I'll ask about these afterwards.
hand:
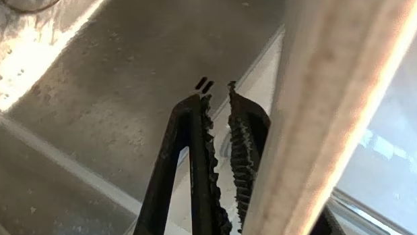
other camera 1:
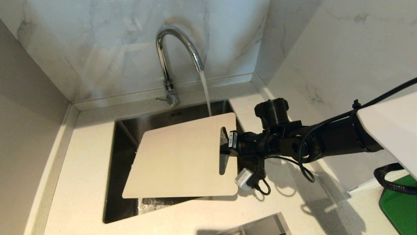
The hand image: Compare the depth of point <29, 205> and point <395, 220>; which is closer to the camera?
Point <29, 205>
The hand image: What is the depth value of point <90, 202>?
Approximately 43.4 cm
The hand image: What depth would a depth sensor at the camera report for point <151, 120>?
Approximately 46.4 cm
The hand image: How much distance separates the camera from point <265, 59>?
Approximately 48.5 cm
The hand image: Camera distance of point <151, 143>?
Approximately 45.4 cm
